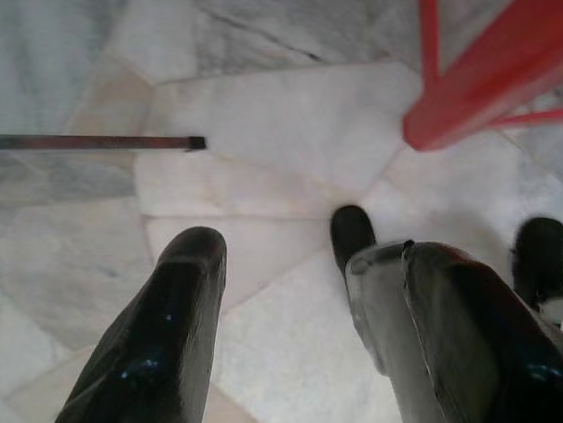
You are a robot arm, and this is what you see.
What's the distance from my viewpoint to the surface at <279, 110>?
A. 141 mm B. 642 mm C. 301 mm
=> B.
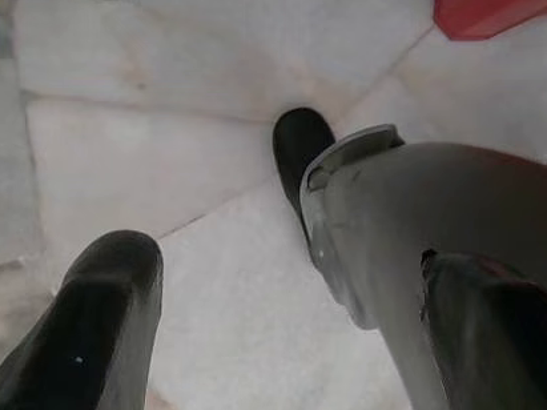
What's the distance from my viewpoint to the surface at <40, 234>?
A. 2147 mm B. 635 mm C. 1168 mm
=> B.
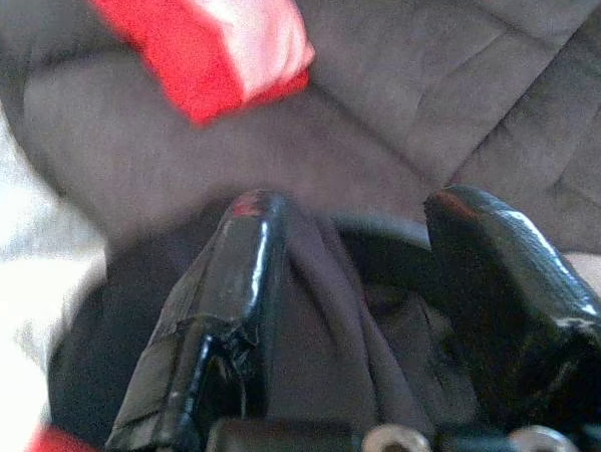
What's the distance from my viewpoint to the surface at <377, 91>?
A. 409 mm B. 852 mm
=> B.
